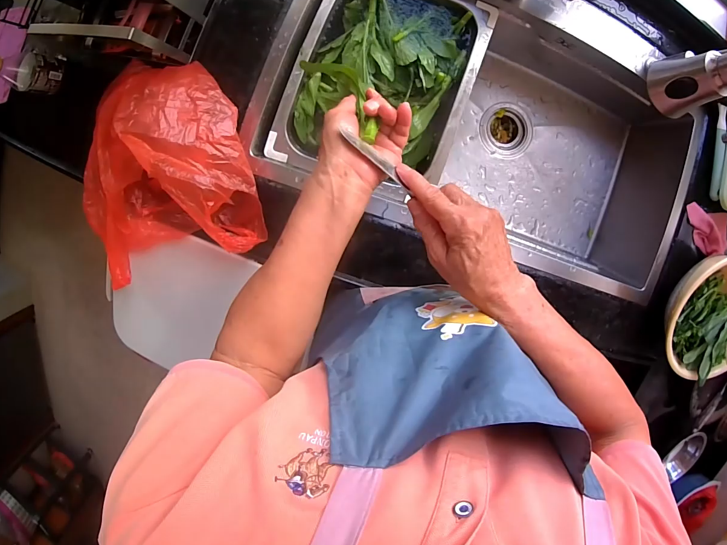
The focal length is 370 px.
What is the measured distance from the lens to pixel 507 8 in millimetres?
436

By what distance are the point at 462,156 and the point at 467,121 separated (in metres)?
0.071

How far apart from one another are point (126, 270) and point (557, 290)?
0.708 m

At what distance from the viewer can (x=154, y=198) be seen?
506 millimetres

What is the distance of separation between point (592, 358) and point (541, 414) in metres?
0.198

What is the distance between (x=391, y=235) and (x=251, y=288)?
0.759 ft

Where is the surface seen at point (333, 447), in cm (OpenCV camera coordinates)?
(-2.2, 11.3, 22.0)

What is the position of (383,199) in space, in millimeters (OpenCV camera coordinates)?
(28, -101, 508)

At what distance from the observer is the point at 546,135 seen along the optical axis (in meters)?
0.672

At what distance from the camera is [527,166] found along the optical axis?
0.694 m

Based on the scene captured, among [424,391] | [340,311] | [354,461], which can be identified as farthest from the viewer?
[340,311]

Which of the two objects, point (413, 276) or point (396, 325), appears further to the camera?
point (413, 276)

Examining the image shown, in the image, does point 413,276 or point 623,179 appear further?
point 623,179

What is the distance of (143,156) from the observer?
1.237 feet

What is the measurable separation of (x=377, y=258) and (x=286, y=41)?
0.344 metres

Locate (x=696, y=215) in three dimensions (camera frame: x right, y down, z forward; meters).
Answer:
(0.604, -0.085, 0.469)

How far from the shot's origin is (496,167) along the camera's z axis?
2.294ft

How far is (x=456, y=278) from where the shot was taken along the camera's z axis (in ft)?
1.126

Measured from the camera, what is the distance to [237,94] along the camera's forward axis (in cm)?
47.3

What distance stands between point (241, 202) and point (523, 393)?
441 mm

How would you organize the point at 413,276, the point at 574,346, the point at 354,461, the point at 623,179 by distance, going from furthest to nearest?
1. the point at 623,179
2. the point at 413,276
3. the point at 574,346
4. the point at 354,461

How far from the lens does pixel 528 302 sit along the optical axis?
0.342m

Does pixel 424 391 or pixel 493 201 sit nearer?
pixel 424 391
